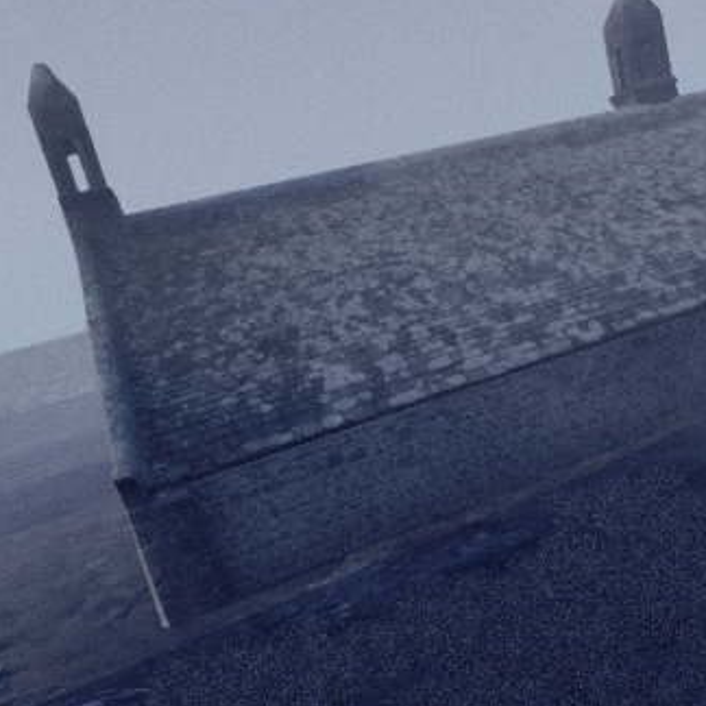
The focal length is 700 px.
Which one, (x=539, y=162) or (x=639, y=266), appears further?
(x=539, y=162)

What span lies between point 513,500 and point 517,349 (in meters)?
3.61

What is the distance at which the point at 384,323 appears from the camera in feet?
56.8

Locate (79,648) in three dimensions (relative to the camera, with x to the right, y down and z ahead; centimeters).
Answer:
(-566, 620, 1452)

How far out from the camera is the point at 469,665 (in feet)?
28.6

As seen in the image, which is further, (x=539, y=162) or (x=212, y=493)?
(x=539, y=162)

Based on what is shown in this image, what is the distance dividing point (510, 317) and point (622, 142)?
985 centimetres

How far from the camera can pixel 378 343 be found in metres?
16.9

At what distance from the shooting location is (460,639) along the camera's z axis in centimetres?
989

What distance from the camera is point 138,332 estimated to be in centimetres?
1730

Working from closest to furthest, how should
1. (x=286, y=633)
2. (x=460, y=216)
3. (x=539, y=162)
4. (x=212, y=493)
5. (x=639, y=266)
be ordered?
(x=286, y=633) < (x=212, y=493) < (x=639, y=266) < (x=460, y=216) < (x=539, y=162)

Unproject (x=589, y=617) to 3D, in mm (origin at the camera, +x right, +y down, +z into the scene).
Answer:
(3375, 3773, 9324)

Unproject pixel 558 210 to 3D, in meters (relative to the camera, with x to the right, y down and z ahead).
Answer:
(6.09, -4.11, 20.49)

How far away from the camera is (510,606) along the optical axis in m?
10.2

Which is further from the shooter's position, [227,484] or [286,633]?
[227,484]

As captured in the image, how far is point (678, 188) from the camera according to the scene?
21.3 meters

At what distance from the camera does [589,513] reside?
518 inches

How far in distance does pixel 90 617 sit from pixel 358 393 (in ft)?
26.6

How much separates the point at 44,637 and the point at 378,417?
899cm

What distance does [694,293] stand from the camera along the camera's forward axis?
58.6ft

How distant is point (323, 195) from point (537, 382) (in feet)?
28.7

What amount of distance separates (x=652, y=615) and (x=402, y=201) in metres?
14.7

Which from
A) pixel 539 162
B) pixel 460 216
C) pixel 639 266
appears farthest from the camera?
pixel 539 162
